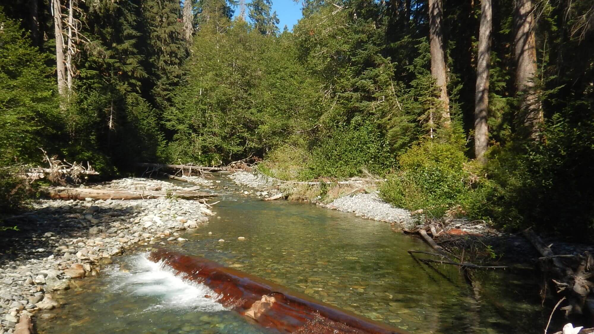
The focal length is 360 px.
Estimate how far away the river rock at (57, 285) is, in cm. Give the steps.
Edge pixels: (45, 287), (69, 285)
Real span ≈ 39.3 cm
Apparent span = sqrt((69 - 45)^2 + (287 - 285)^2) = 24 px
Depth = focal length * real span / apparent span = 360 * 39.3 / 24 = 589.5 cm
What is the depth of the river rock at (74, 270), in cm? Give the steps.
Edge pixels: (63, 271), (85, 271)
Real span ≈ 39.4 cm
Apparent span = 85 - 63 = 22 px
Depth = focal length * real span / apparent span = 360 * 39.4 / 22 = 644.7 cm
